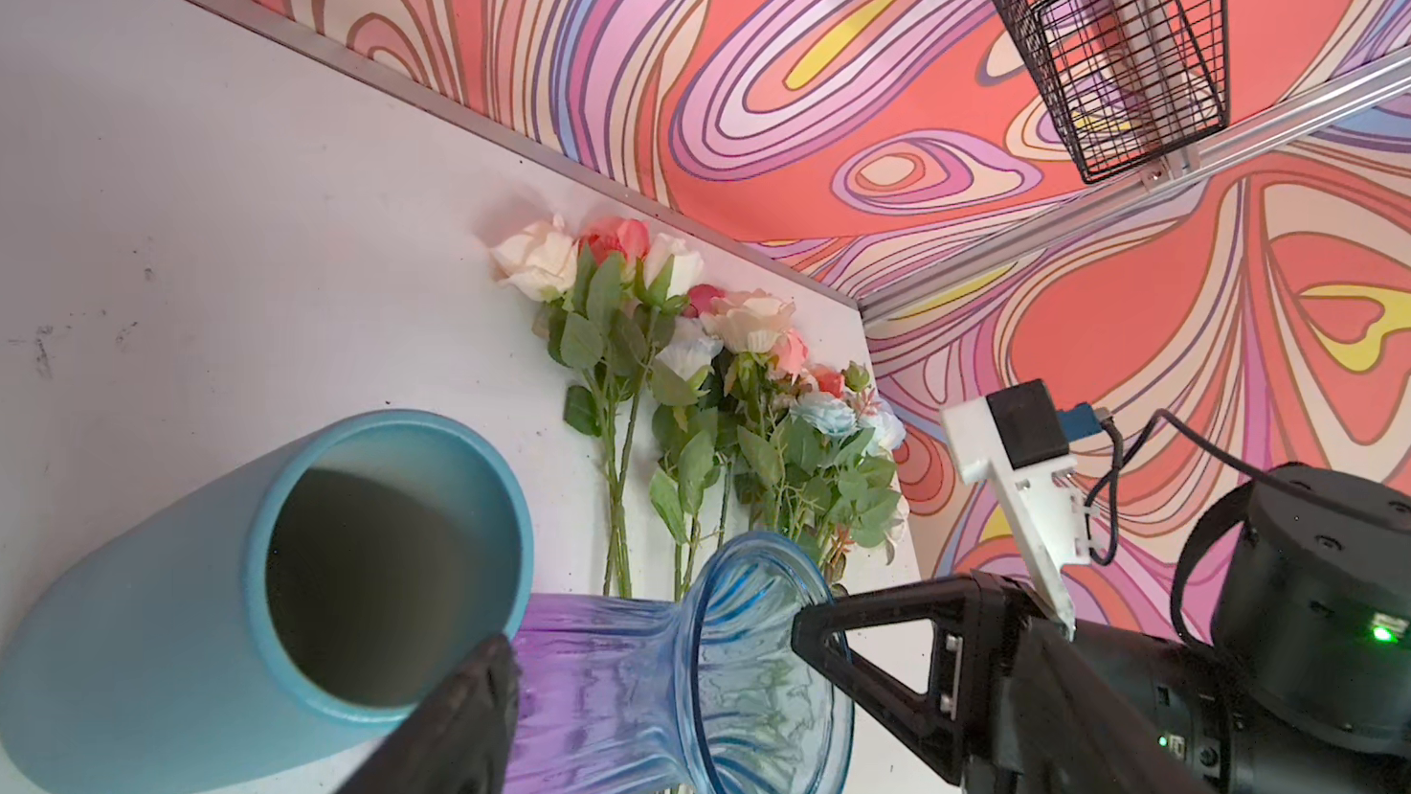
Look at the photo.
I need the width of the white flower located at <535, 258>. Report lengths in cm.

Around 5.6 centimeters, I'd say.

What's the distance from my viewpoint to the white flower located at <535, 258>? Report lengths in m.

It's about 0.452 meters away.

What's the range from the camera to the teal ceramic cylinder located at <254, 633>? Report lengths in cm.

13.3 centimeters.

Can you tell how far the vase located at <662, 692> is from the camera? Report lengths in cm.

23.1 centimeters or so.

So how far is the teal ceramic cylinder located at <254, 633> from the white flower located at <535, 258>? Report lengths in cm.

Roughly 33.7 centimeters.

